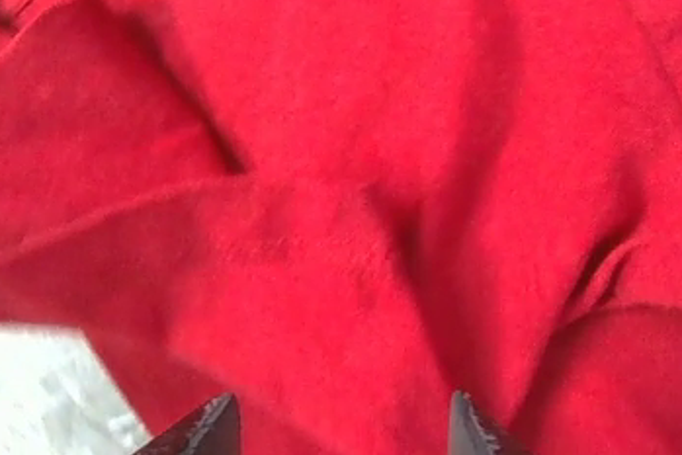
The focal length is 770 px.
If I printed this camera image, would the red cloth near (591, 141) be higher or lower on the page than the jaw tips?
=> higher
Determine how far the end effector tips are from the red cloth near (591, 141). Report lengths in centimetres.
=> ~8.5 centimetres
